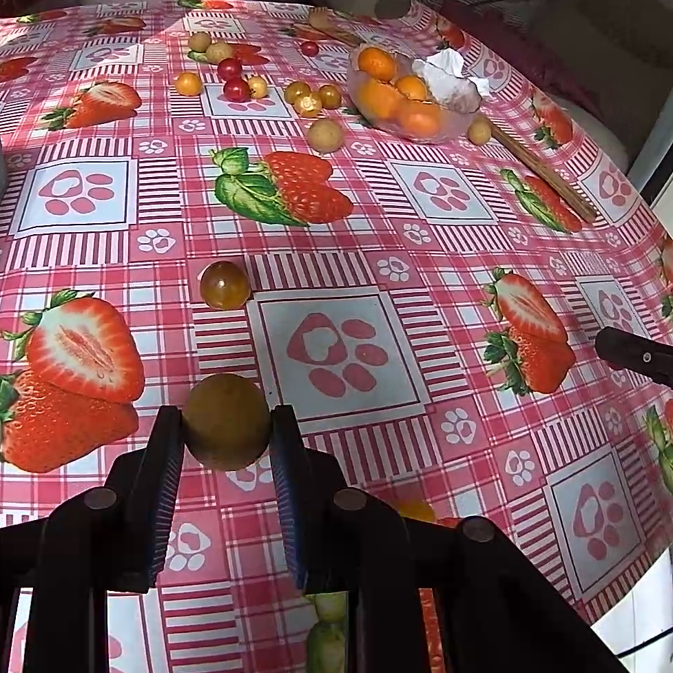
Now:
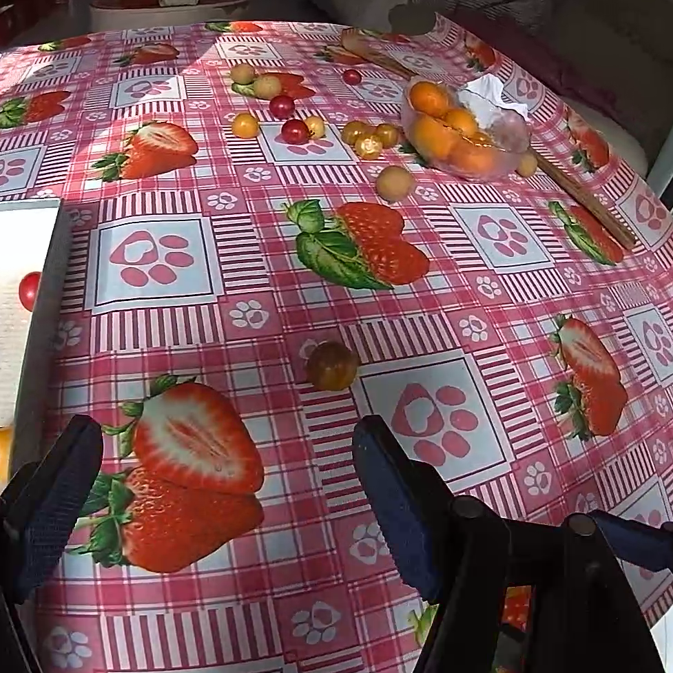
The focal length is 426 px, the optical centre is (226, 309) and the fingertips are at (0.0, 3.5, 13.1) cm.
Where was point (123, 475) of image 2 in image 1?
[13, 377]
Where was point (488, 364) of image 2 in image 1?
[406, 303]
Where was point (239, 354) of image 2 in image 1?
[139, 274]
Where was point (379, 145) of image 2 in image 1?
[319, 103]
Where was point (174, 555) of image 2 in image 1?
[46, 456]
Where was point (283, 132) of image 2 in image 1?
[225, 90]
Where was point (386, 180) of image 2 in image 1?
[317, 132]
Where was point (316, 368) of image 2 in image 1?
[207, 287]
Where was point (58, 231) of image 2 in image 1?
out of view
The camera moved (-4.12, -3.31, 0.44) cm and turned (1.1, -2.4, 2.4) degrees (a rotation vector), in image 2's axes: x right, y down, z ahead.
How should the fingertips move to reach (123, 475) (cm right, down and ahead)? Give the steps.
In image 1: (13, 377)
Lens distortion: too large to triangulate
Estimated depth: about 16.5 cm
Right of the camera: about -4.3 cm
Down from the camera: about 7.0 cm
Offset = (right, down, depth) - fingertips = (-4.3, 7.0, 16.5) - (0.0, 3.5, 13.1) = (-4.3, 3.5, 3.4) cm
Between the fingers? no
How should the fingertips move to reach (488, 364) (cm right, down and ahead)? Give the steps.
In image 1: (406, 303)
Lens distortion: too large to triangulate
Estimated depth: about 20.0 cm
Right of the camera: about 14.3 cm
Down from the camera: about 3.0 cm
Offset = (right, down, depth) - fingertips = (14.3, 3.0, 20.0) - (0.0, 3.5, 13.1) = (14.3, -0.5, 6.9) cm
Between the fingers? no
